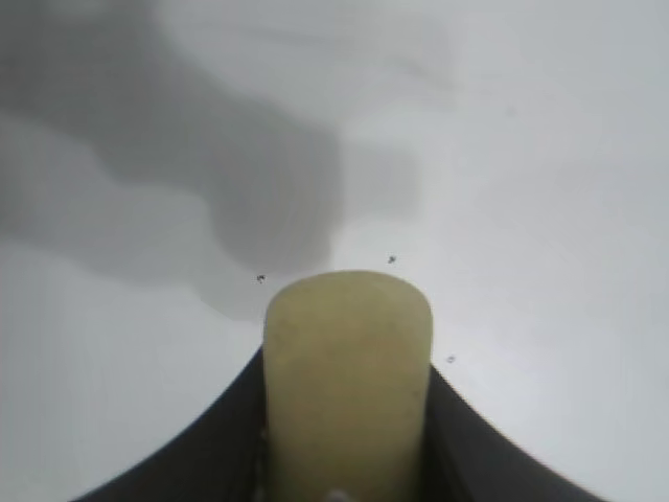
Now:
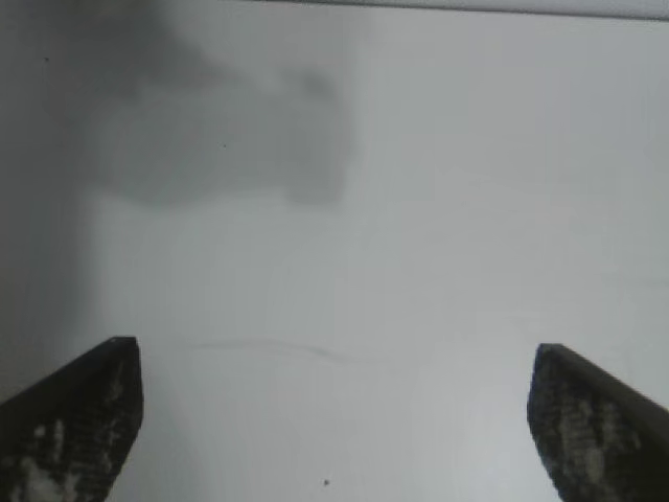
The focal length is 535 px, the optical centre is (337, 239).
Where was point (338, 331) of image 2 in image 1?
[401, 32]
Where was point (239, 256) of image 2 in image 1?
out of view
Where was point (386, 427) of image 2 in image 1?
[450, 184]
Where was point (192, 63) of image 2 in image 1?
out of view
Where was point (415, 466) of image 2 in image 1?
[483, 244]
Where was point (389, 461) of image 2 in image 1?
[448, 233]
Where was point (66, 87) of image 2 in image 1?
out of view
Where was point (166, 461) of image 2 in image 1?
[123, 199]
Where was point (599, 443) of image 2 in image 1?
on the gripper
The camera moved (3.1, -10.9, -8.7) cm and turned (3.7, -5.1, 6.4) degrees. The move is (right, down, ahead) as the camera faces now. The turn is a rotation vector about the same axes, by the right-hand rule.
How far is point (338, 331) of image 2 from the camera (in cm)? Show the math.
In image 1: (401, 32)
Lens distortion: small
Corrected for the turn = (401, 32) rotated by (-3.7, 5.1, -6.4) degrees = (426, 60)
Disparity in y = 60 − 331 = -271 px
Pixels from centre = 60 − 239 = -179 px
Depth = (focal length × move down − pixels from centre × move ahead) / disparity = (535 × (-10.9) − (-179) × (-8.7)) / (-271) = (-5831.5 − 1557.3) / (-271) = -7388.8 / (-271) = 27.3 cm
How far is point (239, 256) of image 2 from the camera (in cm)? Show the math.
In image 1: out of view, so can't triangulate
Depth ≈ 27.3 cm
